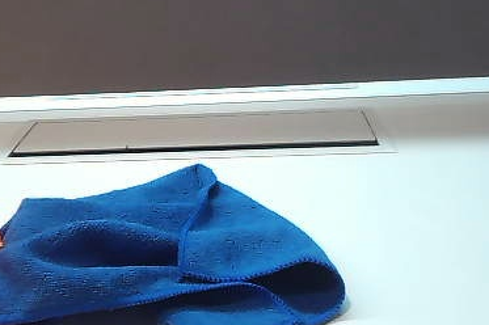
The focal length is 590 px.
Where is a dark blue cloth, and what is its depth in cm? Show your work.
Location: (150, 270)
Endpoints: (2, 245), (344, 288)
Size in pixels = √((344 - 2)² + (288 - 245)²) = 345 px
Physical size ≈ 21.1 cm
Depth = focal length · physical size / size in pixels = 590 · 21.1 / 345 = 36.1 cm
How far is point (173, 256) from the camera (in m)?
0.381
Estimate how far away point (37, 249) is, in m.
0.364
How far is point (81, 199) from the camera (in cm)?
46.3
